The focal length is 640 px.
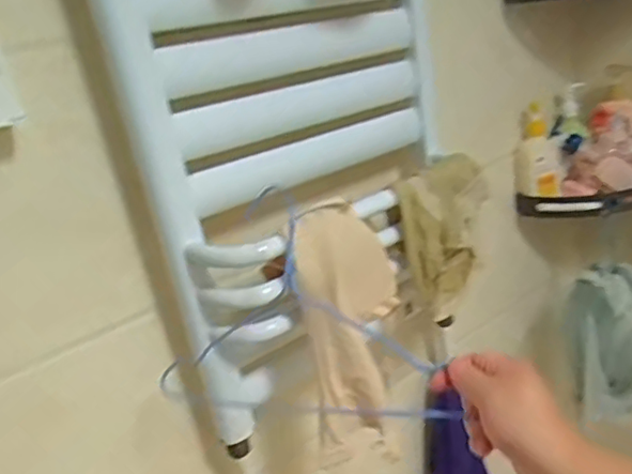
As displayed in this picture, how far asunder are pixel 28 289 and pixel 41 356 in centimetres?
7.9

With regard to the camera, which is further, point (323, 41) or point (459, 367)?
point (323, 41)

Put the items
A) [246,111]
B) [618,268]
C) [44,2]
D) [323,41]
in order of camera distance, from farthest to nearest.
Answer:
[618,268] → [246,111] → [323,41] → [44,2]

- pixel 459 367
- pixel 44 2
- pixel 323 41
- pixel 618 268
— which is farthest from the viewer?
pixel 618 268

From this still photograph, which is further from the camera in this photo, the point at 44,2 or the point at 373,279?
the point at 373,279

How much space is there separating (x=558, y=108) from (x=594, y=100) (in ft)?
0.24

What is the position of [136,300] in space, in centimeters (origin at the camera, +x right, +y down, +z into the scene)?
(-20.8, 7.6, 79.2)

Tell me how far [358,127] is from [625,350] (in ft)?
2.16

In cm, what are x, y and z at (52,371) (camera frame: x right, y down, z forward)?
(-29.3, 15.4, 76.5)

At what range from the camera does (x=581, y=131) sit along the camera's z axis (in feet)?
3.99

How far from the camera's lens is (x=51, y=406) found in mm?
765

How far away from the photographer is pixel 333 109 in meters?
0.94

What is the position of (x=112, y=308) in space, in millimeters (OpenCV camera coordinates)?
(-232, 85, 784)

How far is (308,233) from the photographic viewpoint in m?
0.67

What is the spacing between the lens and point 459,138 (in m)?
1.39

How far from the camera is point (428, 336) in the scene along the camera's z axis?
110.2 cm

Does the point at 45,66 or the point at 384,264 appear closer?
the point at 45,66

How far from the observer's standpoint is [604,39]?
109.2cm

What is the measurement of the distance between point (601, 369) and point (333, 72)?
2.405 ft

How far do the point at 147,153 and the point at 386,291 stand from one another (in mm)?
302

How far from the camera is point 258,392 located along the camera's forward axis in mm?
812

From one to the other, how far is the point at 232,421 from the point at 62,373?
0.20 metres

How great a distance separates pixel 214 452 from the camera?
2.922 feet
